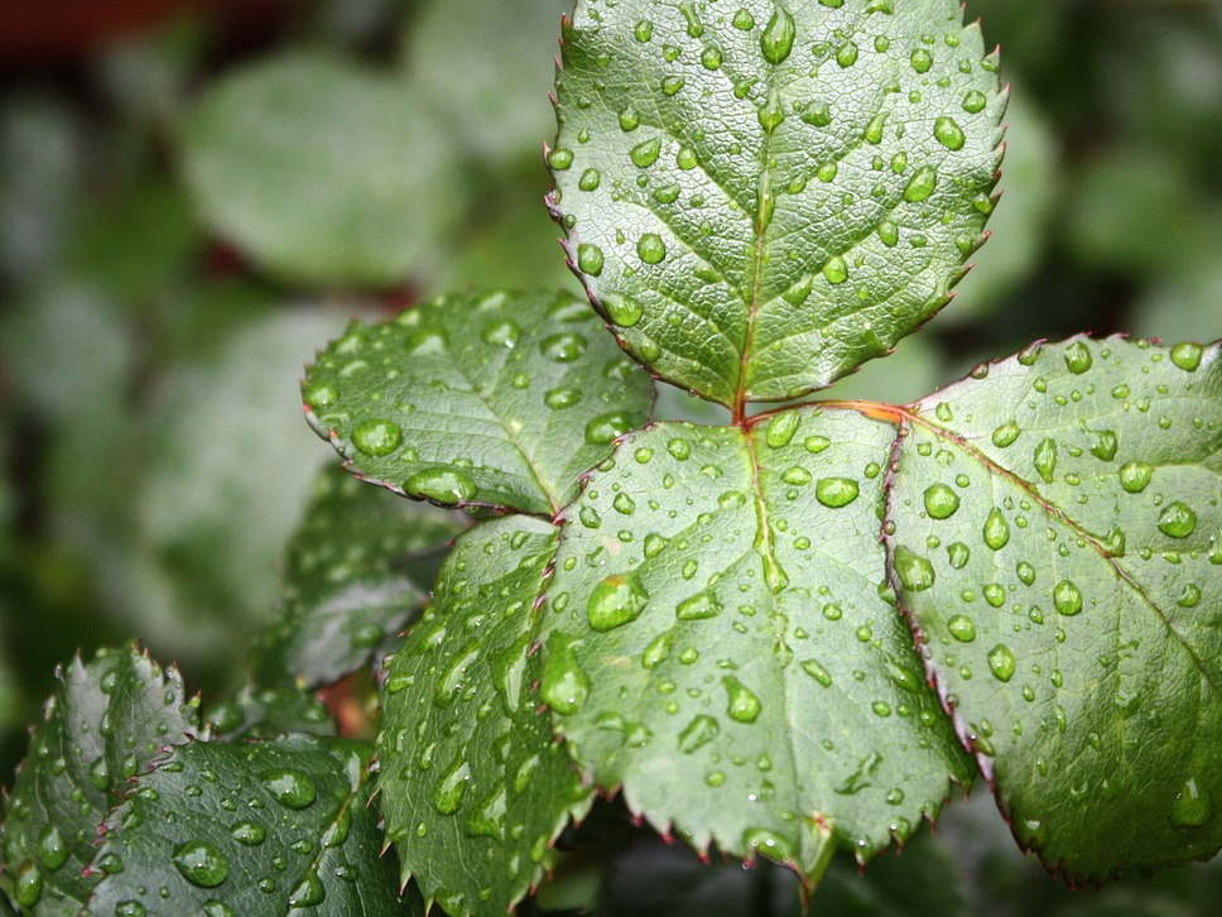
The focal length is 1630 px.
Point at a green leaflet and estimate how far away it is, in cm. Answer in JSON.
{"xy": [1120, 590], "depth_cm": 12.5}
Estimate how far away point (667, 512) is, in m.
0.13
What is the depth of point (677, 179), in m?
0.13
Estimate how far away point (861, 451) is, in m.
0.13
